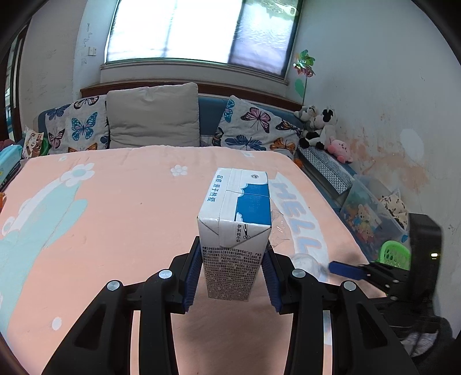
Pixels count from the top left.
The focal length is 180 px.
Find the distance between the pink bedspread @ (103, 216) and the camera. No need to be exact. Somewhere near 9 inches.
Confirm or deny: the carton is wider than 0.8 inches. Yes.
